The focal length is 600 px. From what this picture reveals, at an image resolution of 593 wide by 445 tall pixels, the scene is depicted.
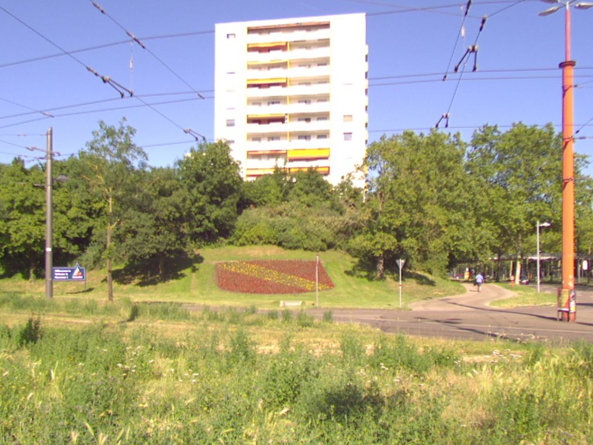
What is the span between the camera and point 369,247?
44.9 metres

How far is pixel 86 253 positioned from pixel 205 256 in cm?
1191

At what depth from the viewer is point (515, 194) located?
7257 centimetres

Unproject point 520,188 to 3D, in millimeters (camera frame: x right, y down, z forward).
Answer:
(26015, -3783, 72496)

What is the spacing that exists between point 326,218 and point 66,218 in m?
24.3

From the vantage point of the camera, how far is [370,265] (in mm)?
52162

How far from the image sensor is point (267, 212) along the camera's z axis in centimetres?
5761

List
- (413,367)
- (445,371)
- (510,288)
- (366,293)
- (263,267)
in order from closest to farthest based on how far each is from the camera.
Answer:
(413,367)
(445,371)
(366,293)
(263,267)
(510,288)

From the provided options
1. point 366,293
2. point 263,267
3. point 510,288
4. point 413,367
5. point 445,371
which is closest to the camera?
point 413,367

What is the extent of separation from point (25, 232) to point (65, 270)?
26.9ft

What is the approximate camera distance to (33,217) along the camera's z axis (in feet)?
169

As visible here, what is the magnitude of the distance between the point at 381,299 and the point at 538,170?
4409cm

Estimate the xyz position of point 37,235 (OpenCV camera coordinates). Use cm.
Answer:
(-2224, 102, 4975)

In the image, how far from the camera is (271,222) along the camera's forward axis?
54782 mm

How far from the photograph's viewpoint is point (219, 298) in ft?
135

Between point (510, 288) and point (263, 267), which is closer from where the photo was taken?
point (263, 267)

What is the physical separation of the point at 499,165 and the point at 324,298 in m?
47.6

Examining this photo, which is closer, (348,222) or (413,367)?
(413,367)

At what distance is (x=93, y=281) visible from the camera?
50246 millimetres

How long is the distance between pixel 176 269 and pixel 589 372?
44.2 meters

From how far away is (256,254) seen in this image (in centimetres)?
5269

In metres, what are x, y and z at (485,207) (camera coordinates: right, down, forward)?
(21.74, -1.53, 71.57)

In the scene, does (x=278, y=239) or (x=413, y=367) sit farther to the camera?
(x=278, y=239)
